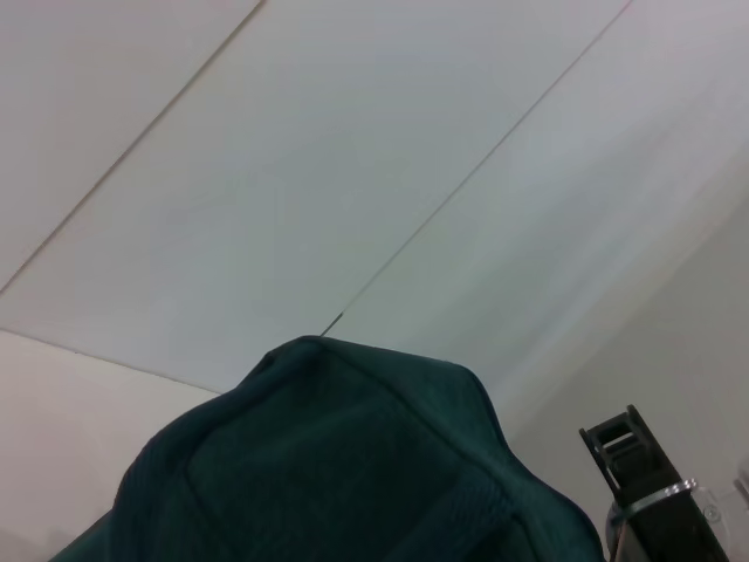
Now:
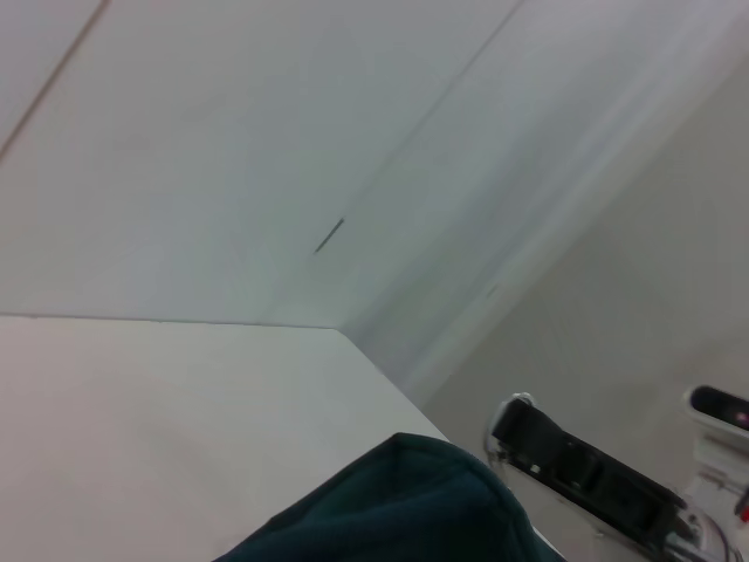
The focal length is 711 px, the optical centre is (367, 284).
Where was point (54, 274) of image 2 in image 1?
[100, 315]
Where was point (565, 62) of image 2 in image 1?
[541, 202]
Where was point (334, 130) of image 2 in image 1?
[339, 228]
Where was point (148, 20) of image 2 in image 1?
[205, 117]
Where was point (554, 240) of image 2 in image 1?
[543, 378]
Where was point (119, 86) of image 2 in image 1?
[177, 163]
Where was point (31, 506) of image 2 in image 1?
[65, 475]
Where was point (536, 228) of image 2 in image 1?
[525, 361]
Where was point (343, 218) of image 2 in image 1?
[343, 311]
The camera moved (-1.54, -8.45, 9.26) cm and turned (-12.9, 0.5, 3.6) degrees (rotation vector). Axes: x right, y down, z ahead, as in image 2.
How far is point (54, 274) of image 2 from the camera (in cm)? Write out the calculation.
In image 1: (100, 315)
Lens distortion: small
With the camera's turn undone = (100, 315) rotated by (12.9, -0.5, -3.6) degrees = (87, 171)
Parallax in y = 171 − 274 = -103 px
Pixels from centre = 171 − 284 = -113 px
Depth = (focal length × move down − pixels from centre × move ahead) / parallax = (711 × (-8.45) − (-113) × 9.26) / (-103) = (-6007.95 − (-1046.38)) / (-103) = -4961.57 / (-103) = 48.2 cm
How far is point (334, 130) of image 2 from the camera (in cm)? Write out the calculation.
In image 1: (339, 228)
Lens distortion: small
With the camera's turn undone = (339, 228) rotated by (12.9, -0.5, -3.6) degrees = (323, 63)
Parallax in y = 63 − 130 = -67 px
Pixels from centre = 63 − 284 = -221 px
Depth = (focal length × move down − pixels from centre × move ahead) / parallax = (711 × (-8.45) − (-221) × 9.26) / (-67) = (-6007.95 − (-2046.46)) / (-67) = -3961.49 / (-67) = 59.1 cm
